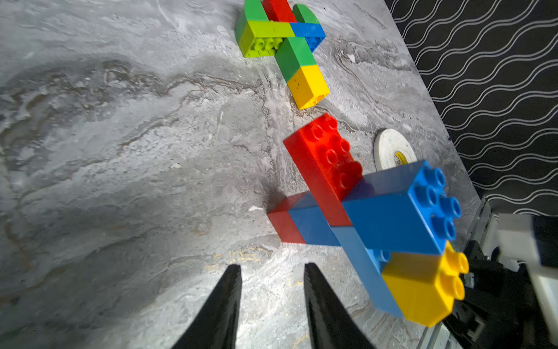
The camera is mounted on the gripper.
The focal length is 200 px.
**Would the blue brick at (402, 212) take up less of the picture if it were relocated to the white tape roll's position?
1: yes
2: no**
1

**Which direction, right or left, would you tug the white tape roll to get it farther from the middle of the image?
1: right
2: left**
1

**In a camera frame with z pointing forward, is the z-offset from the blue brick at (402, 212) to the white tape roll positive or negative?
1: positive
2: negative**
1

